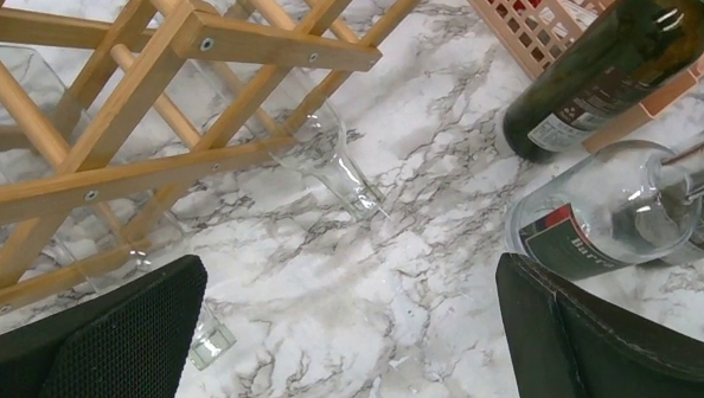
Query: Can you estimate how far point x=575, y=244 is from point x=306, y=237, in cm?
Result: 22.1 cm.
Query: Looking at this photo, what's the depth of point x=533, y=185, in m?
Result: 0.515 m.
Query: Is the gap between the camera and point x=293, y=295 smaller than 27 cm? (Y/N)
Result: N.
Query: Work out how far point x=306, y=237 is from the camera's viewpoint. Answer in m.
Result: 0.448 m.
